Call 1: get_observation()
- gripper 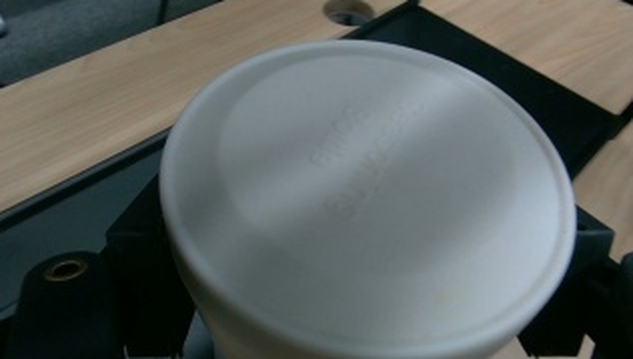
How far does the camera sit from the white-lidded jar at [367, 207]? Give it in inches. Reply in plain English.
Depth: 2.7 in.
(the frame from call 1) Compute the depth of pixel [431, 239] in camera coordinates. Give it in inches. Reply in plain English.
About 2.6 in.
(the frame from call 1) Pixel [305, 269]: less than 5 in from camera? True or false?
True
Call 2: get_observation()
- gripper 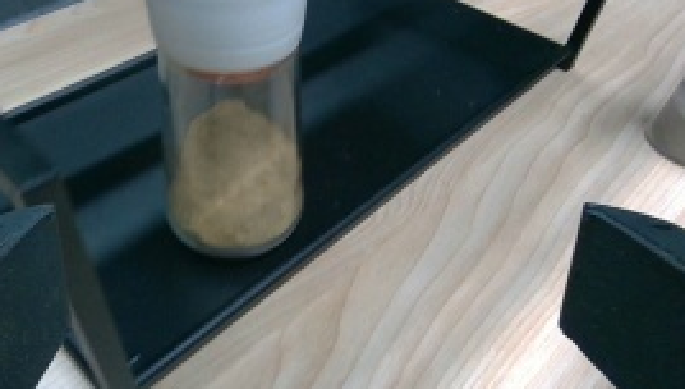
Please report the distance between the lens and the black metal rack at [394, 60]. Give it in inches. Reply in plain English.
I'd say 17.1 in.
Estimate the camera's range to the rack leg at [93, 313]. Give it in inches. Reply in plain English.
Around 6.5 in.
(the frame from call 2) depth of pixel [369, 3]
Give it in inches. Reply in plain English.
Estimated at 19.6 in.
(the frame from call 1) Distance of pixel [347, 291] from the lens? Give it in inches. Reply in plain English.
That's 2.3 in.
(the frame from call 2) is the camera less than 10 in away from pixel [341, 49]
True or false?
False
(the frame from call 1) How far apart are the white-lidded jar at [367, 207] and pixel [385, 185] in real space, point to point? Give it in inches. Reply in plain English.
Best guess: 0.2 in.
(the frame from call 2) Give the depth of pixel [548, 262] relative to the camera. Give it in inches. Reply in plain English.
Somewhere near 12.6 in.
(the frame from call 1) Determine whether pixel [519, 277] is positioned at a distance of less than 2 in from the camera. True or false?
False
